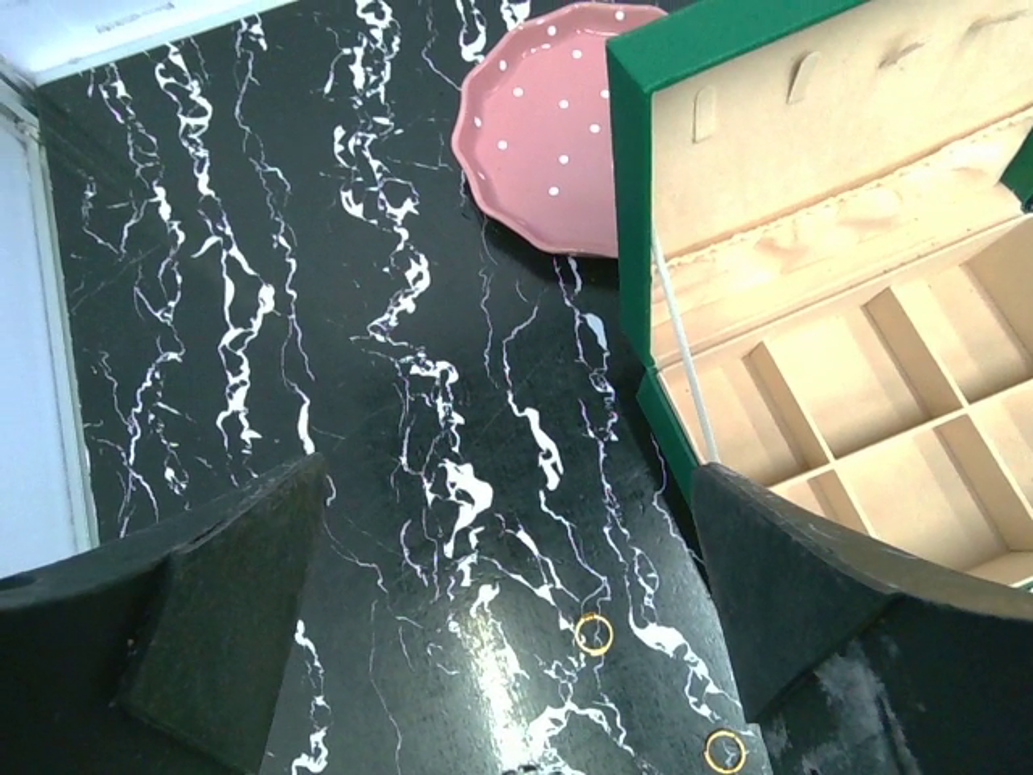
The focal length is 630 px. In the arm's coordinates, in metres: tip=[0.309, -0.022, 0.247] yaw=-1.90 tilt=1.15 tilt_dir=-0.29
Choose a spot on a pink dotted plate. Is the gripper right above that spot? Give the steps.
Pink dotted plate: pixel (533, 125)
Spot straight below the gripper: (550, 536)
Error right in the image ≈ -0.009 m
Error up in the image ≈ 0.278 m
Image right, in the arm's axes = (cos(yaw), sin(yaw)) = (cos(-1.90), sin(-1.90)) = (-0.323, -0.946)
Image up, in the arm's axes = (-sin(yaw), cos(yaw)) = (0.946, -0.323)
Move = error right × image right + error up × image up = -0.009 × (-0.323, -0.946) + 0.278 × (0.946, -0.323) = (0.266, -0.081) m
Goal = tip + move = (0.309, -0.022) + (0.266, -0.081) = (0.575, -0.103) m
Distance to move = √(0.266² + (-0.081)²) = 0.278 m
Lined up (within 0.02 m)? 0.278 ≥ 0.02, so no
